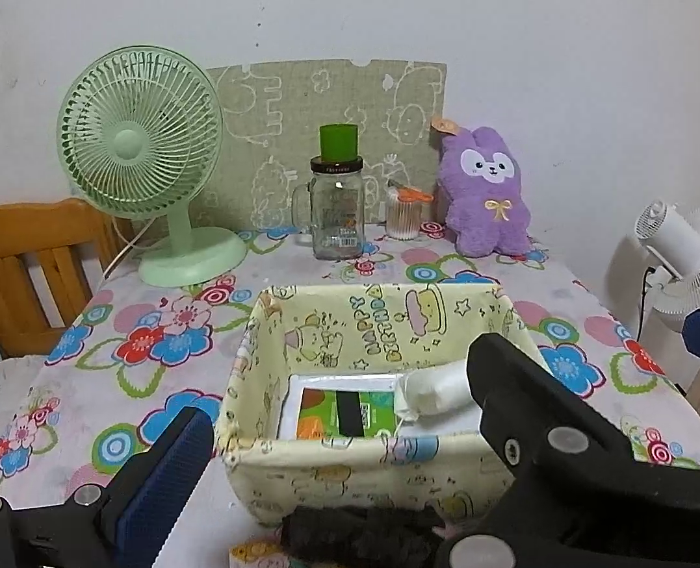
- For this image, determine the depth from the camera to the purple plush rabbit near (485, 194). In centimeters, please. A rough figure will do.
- 55cm
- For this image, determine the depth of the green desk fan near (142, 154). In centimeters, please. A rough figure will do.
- 38cm
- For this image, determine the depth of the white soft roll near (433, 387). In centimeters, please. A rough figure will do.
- 23cm
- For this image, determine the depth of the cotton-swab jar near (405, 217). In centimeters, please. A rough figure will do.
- 61cm
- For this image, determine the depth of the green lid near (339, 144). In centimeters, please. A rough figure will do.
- 50cm
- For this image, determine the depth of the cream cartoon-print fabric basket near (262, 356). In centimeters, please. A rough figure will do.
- 27cm
